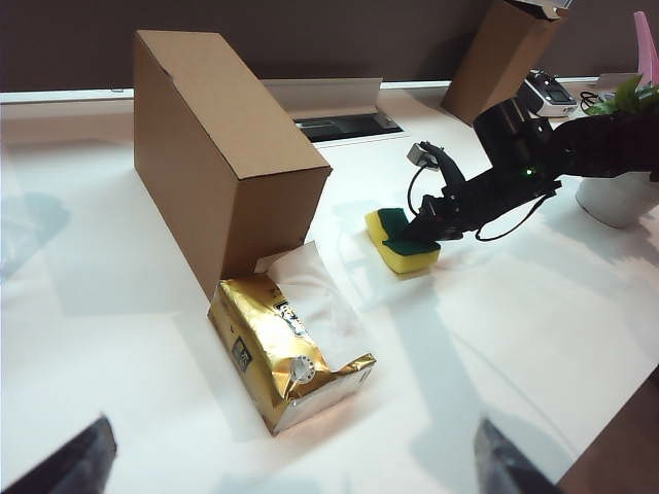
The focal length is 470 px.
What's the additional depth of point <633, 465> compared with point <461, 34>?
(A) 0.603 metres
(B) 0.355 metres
A
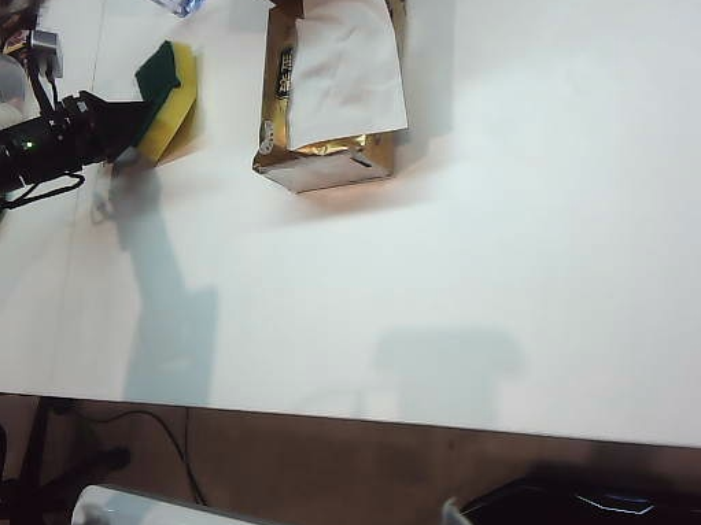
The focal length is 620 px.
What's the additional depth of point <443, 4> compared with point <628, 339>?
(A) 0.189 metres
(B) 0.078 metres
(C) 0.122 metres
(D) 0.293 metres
C
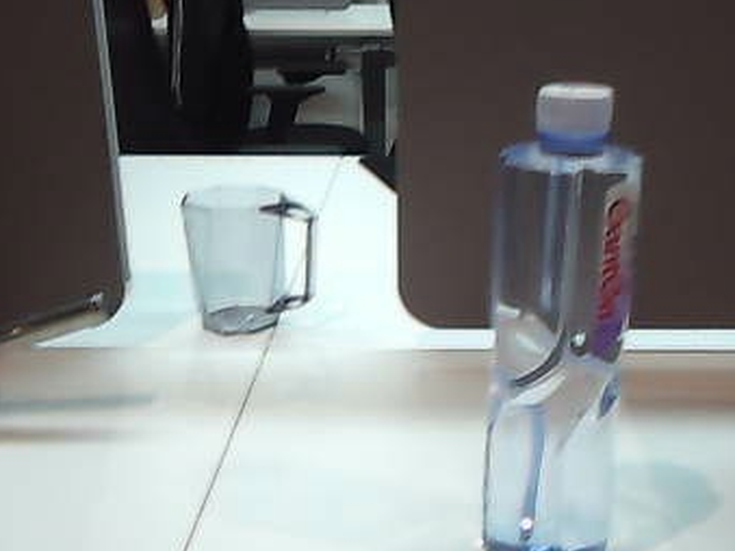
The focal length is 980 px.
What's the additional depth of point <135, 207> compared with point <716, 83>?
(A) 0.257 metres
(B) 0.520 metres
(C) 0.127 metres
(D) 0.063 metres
B
